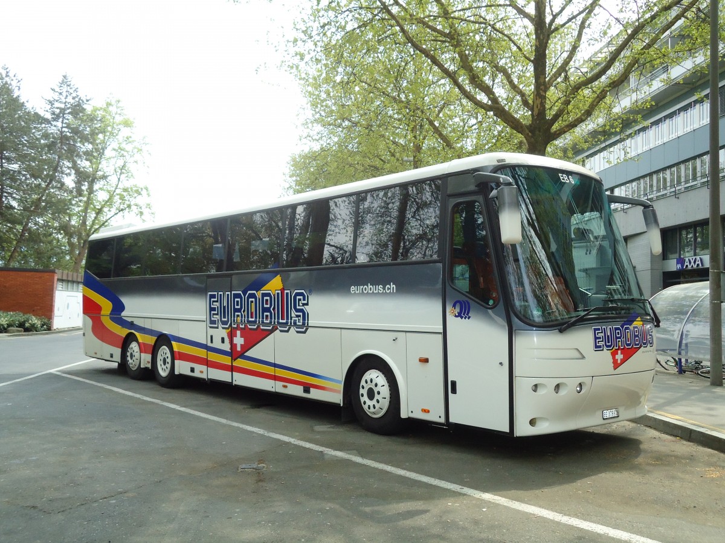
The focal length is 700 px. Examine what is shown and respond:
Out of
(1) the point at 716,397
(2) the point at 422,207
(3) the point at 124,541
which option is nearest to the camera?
(3) the point at 124,541

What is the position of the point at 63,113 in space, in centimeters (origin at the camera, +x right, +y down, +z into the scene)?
(-2300, -1214, 5366)

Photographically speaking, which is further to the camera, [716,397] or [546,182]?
[716,397]

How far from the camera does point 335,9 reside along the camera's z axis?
16453 millimetres

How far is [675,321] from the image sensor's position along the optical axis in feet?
48.4

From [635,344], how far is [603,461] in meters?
1.33

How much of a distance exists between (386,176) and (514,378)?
3.28m

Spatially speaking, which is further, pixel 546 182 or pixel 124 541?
pixel 546 182

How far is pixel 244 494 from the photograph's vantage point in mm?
6109

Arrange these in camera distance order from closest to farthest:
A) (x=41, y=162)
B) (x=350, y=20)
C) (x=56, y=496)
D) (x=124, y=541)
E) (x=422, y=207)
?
(x=124, y=541) → (x=56, y=496) → (x=422, y=207) → (x=350, y=20) → (x=41, y=162)

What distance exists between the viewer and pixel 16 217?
46688 mm

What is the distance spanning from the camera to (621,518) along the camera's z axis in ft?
17.7

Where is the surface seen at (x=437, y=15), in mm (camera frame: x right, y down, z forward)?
(1757, -5975, 16312)

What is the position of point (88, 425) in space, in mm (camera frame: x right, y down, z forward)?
(-3720, 2096, 9484)

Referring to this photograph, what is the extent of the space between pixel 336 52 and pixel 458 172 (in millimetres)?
10378

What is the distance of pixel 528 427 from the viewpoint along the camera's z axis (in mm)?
7082

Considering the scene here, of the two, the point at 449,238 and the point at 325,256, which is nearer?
the point at 449,238

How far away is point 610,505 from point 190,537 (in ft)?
11.0

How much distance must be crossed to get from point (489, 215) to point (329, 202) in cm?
311

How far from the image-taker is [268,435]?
8.90 meters

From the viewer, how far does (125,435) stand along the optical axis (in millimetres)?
8781

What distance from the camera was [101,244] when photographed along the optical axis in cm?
1639

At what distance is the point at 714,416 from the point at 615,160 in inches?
1324
